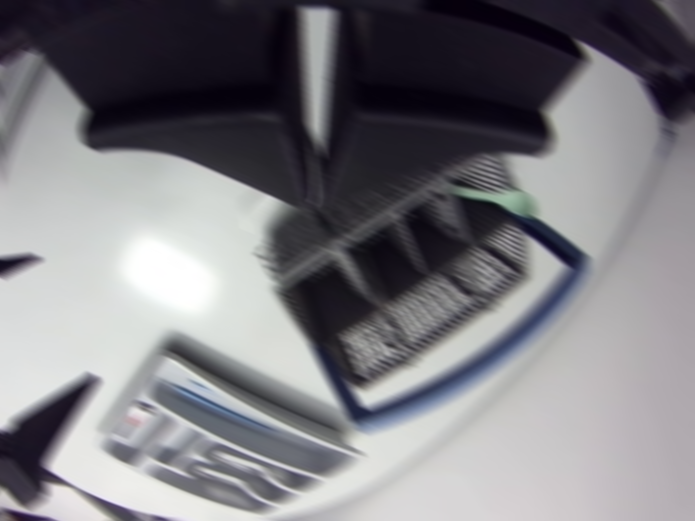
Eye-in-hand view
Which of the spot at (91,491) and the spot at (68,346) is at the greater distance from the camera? That would be the spot at (91,491).
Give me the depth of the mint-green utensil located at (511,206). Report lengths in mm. Depth: 266 millimetres.
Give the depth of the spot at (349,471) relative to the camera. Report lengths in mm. Around 596 millimetres.
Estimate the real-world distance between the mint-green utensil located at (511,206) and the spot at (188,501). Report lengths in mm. Around 802 millimetres.
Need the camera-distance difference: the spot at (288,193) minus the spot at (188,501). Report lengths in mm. Looks like -437 millimetres.
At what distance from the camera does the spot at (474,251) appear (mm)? Somewhere near 271 millimetres.
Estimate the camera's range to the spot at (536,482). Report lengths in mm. Estimated at 438 millimetres.
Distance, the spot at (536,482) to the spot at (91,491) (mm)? About 960 millimetres, straight-line.
